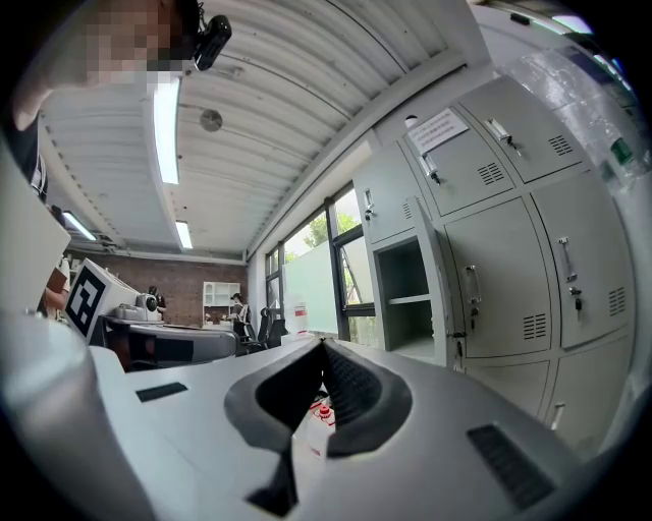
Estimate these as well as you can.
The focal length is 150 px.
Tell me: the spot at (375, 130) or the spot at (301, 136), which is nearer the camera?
the spot at (375, 130)
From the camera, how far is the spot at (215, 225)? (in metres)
roughly 2.79 m
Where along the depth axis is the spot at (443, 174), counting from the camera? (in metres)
roughly 0.41 m
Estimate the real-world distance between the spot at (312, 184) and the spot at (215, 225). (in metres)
roughly 2.33 m
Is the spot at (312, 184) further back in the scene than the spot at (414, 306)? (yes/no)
yes
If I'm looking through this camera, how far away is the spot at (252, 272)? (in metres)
roughly 3.97 m
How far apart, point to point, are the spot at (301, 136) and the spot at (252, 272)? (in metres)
roughly 3.50 m
